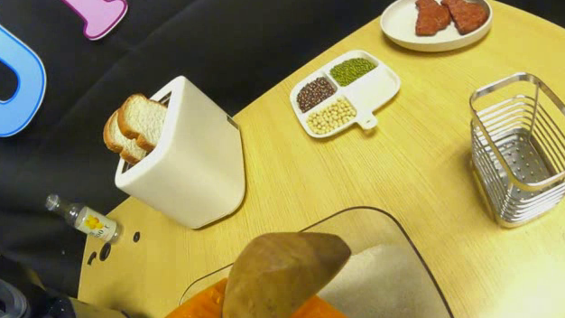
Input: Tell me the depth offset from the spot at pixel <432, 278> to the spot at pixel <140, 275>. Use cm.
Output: 22.5
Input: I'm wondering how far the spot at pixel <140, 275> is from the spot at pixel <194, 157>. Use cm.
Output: 29.9
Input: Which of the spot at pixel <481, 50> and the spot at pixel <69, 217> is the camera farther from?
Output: spot at pixel <69, 217>
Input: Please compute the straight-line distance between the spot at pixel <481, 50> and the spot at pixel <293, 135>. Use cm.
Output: 33.7
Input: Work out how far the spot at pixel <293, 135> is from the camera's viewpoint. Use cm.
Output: 44.9
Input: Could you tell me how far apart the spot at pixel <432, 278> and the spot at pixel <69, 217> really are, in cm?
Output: 62.1
